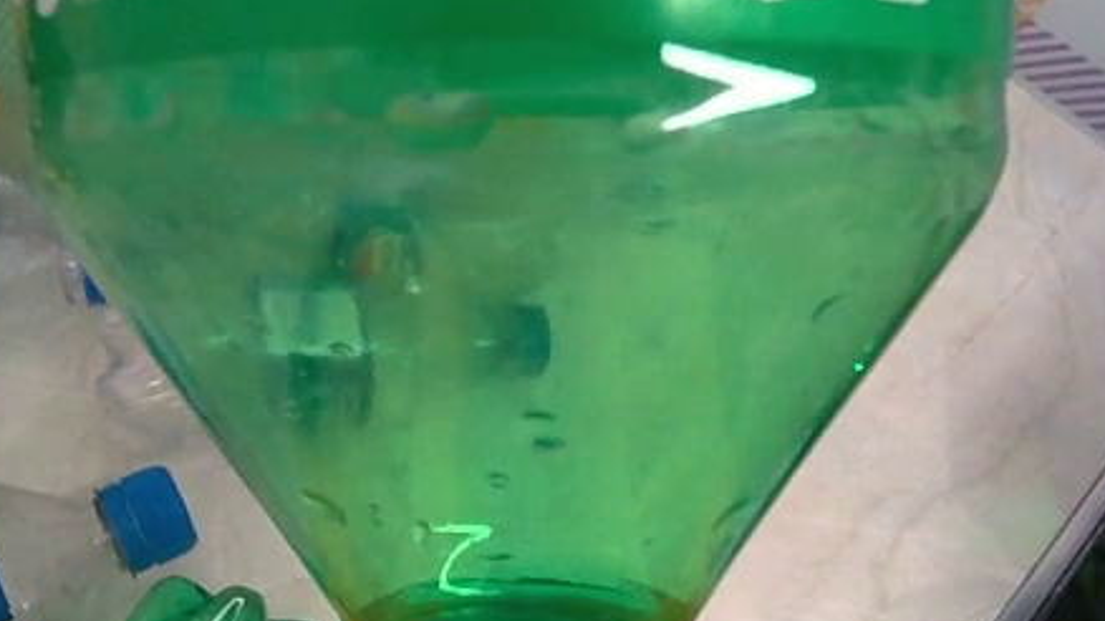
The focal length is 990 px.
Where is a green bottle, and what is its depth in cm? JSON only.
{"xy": [520, 132], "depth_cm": 4.9}
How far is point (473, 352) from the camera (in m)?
0.054
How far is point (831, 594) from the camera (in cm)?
37.3
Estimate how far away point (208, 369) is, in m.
0.061
